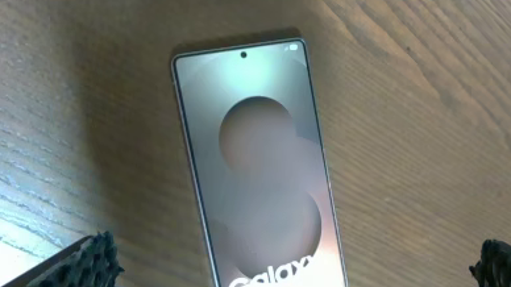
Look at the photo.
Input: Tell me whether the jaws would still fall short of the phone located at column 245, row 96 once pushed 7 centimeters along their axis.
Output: Yes
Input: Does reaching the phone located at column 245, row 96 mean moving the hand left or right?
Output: Left
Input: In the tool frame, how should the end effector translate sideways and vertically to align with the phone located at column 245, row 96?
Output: 3.2 centimeters left / 2.1 centimeters down
